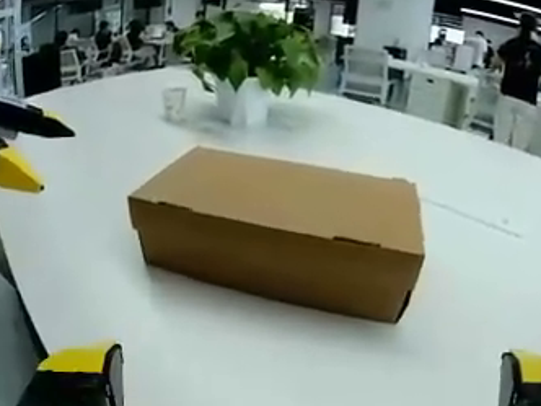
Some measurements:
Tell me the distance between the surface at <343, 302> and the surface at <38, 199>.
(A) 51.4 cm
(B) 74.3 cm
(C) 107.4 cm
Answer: (A) 51.4 cm
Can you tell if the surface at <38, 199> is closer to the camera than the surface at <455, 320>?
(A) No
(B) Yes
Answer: (A) No
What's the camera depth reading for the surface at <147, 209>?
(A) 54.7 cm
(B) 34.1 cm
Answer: (B) 34.1 cm
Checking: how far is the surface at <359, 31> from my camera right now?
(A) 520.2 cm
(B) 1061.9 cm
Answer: (A) 520.2 cm
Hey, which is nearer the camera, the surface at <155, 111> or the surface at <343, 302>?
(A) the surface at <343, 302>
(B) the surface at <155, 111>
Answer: (A) the surface at <343, 302>
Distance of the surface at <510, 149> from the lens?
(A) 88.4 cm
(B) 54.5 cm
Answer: (A) 88.4 cm
